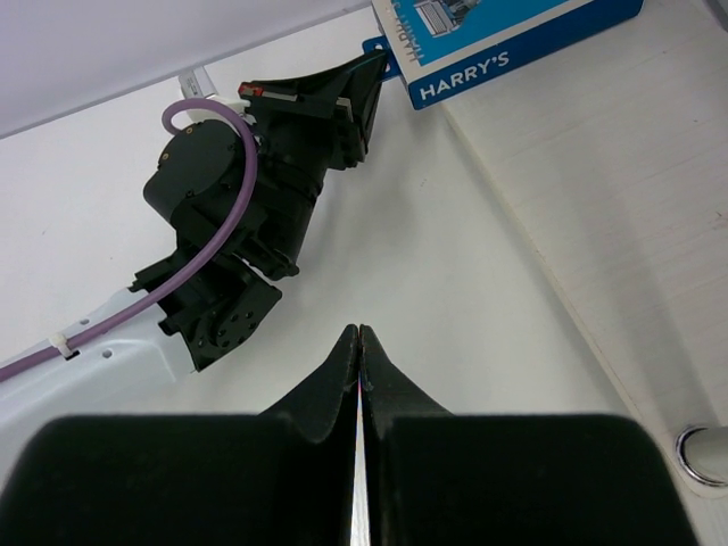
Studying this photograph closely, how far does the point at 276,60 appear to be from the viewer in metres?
0.56

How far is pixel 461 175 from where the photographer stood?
0.42 metres

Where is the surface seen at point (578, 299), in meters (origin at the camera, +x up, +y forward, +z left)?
(-0.016, 0.280, -0.137)

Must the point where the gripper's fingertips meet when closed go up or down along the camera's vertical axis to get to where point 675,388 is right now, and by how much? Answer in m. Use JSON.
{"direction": "down", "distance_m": 0.043}

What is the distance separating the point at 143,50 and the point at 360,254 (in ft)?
1.52

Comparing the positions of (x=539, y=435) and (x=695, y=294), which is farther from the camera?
(x=695, y=294)

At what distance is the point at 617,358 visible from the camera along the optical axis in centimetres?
26.1

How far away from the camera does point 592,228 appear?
0.967ft

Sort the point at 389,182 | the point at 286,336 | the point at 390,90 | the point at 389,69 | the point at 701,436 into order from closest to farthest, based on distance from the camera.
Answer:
the point at 701,436 < the point at 389,69 < the point at 286,336 < the point at 389,182 < the point at 390,90

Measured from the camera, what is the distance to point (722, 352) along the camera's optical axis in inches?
9.69

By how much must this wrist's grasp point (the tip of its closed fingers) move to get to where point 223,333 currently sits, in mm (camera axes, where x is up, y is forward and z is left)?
(-21, 160, 95)

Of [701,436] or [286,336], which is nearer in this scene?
[701,436]

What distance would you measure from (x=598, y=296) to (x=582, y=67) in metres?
0.19

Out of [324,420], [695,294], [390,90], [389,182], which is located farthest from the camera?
[390,90]

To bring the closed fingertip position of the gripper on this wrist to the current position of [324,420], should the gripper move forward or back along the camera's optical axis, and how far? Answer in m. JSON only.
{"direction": "back", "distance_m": 0.074}

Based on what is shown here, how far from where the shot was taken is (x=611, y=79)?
334mm

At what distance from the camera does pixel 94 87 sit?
0.66 m

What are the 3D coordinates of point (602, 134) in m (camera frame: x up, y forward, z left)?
(0.101, 0.319, -0.174)

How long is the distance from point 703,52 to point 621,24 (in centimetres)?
6.3

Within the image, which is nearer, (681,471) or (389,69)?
(681,471)

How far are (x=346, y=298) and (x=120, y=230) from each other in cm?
31.0

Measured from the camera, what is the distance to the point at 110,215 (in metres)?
0.54

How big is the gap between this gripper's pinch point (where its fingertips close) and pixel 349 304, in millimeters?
251

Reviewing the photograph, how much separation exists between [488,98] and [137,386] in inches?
13.35

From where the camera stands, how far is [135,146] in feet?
1.90

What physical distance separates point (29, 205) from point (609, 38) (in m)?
0.70

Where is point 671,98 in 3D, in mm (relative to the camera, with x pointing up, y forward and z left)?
(125, 313, -220)
